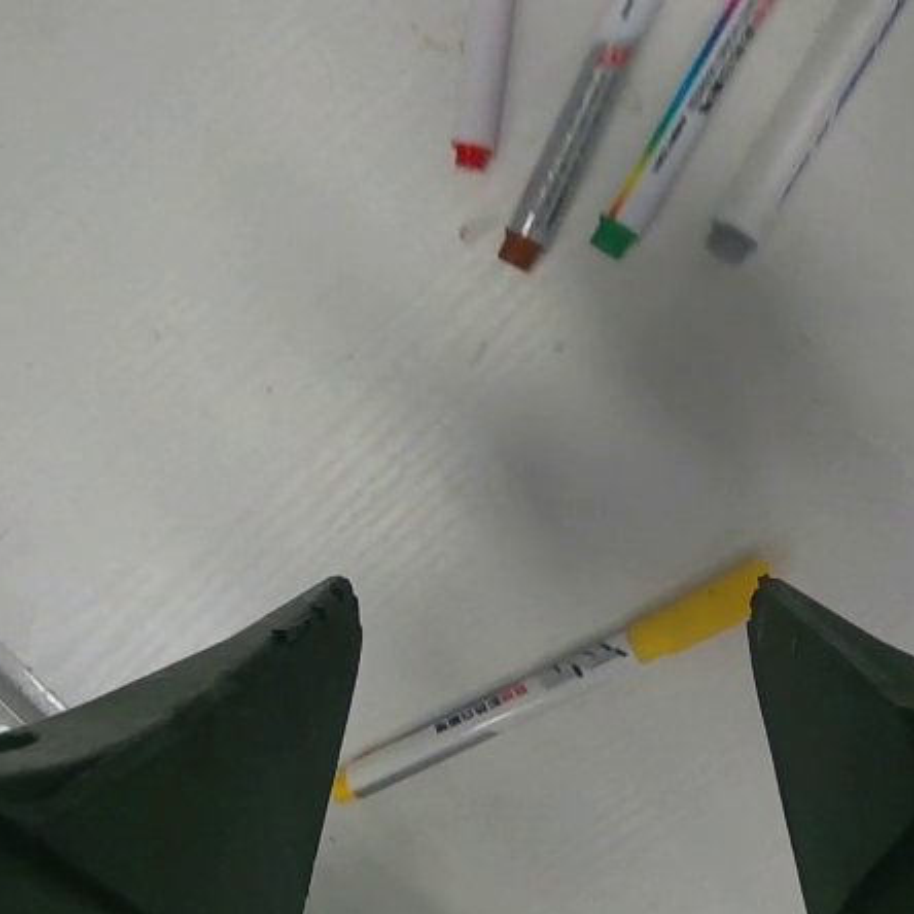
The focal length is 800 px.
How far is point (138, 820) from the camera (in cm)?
7.2
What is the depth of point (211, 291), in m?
0.207
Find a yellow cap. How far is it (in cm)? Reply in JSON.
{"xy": [713, 608], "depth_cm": 21.3}
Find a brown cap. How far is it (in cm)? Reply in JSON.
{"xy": [521, 252], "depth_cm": 19.2}
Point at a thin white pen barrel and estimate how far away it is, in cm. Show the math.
Pixel: (845, 42)
Endpoints: (777, 109), (821, 135)
Size in pixels = √((821 − 777)² + (135 − 109)²) = 51 px
Real size ≈ 1.2 cm
Depth = focal length × real size ÷ size in pixels = 800 × 1.2 ÷ 51 = 18.8 cm
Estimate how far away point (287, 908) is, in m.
0.111
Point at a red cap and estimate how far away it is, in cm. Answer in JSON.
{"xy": [470, 155], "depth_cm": 18.9}
